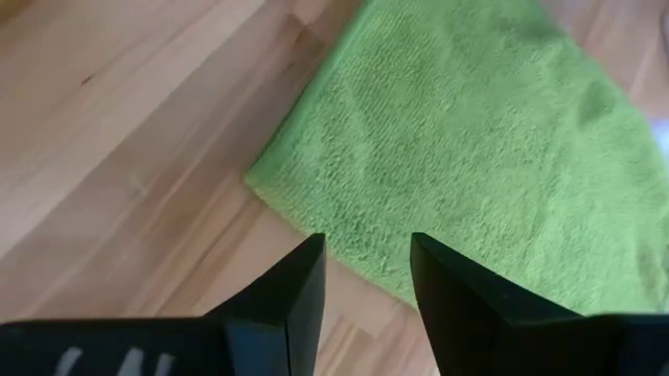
> Distance from camera to point (370, 198) minus distance to point (46, 33): what is it?
Behind point (46, 33), at a greater camera distance, sits point (370, 198), by 48 millimetres.
> Pick the farther one: point (591, 230) or point (73, 269).
Of the two, point (591, 230) and point (73, 269), the farther is point (591, 230).
> Tell me how far into the scene point (86, 269) sits, measured from the camera.
Seen from the camera, point (86, 269) lies at a depth of 104 millimetres.
> Out of point (329, 234) and point (108, 145), which one is the farther away?
From the camera's viewpoint, the farther of point (329, 234) and point (108, 145) is point (329, 234).
